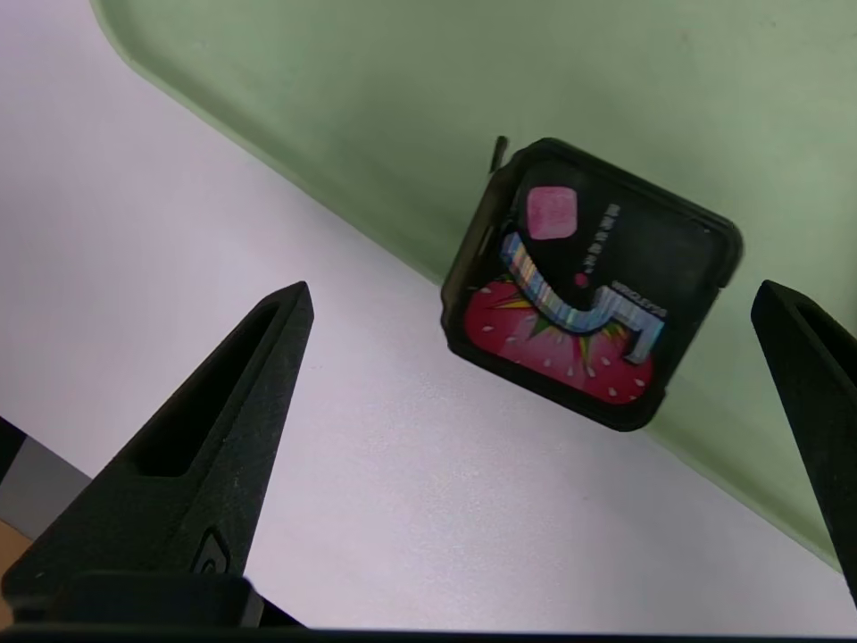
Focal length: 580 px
Operator: Quick check: width of the black gum box, in mm?
Robot: 43 millimeters.
Operator: What distance separates the black gum box from the camera, in mm?
Robot: 98 millimeters.
